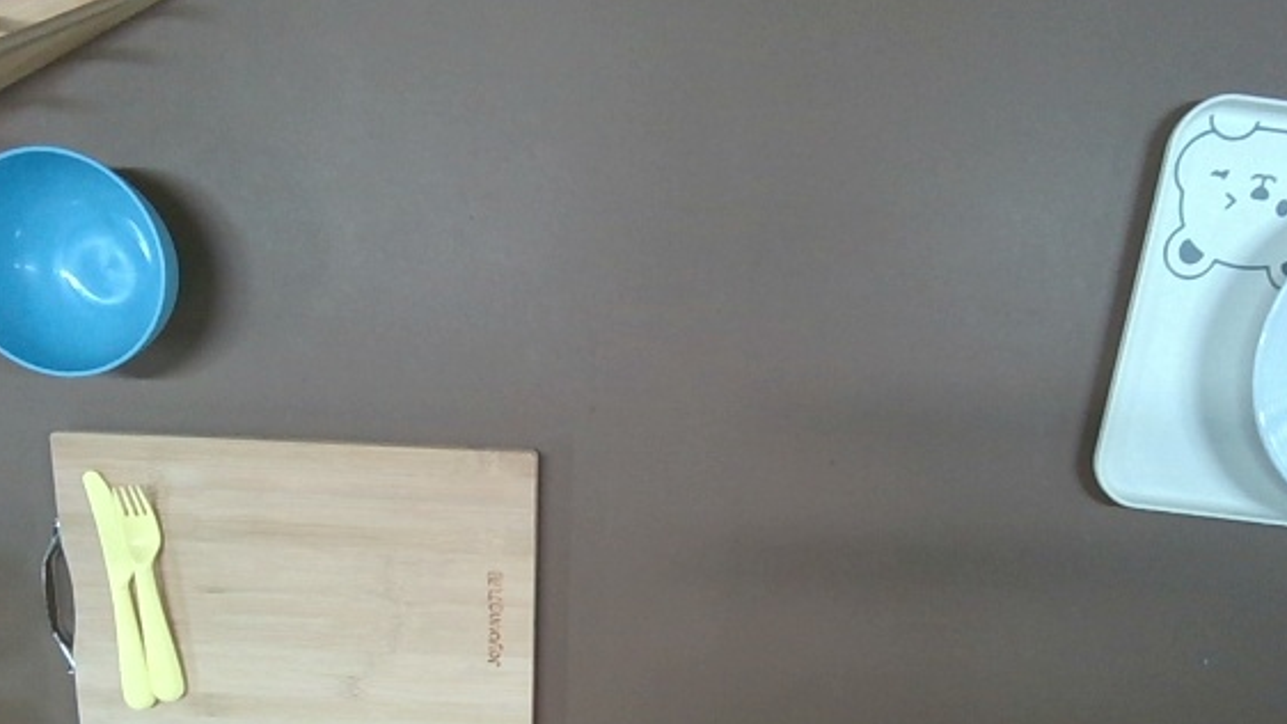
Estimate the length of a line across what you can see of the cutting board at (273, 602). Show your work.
Actual size ≈ 32.5 cm
Edges: (74, 593), (534, 614)
Apparent size = √((534 − 74)² + (614 − 593)²) = 460 px
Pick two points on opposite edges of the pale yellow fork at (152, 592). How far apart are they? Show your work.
Actual size ≈ 15.6 cm
Edges: (133, 486), (173, 700)
Apparent size = √((173 − 133)² + (700 − 486)²) = 218 px
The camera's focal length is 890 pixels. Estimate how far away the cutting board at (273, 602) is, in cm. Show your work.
Distance = focal length × actual size ÷ apparent size = 890 × 32.5 ÷ 460 = 62.9 cm
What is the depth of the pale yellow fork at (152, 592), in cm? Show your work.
Distance = focal length × actual size ÷ apparent size = 890 × 15.6 ÷ 218 = 63.7 cm
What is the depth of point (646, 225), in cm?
57.6
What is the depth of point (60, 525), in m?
0.611
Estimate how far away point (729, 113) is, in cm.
56.2
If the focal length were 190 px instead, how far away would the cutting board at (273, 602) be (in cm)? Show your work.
Distance = focal length × actual size ÷ apparent size = 190 × 32.5 ÷ 460 = 13.4 cm
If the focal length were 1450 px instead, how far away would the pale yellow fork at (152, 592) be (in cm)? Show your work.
Distance = focal length × actual size ÷ apparent size = 1450 × 15.6 ÷ 218 = 103.8 cm
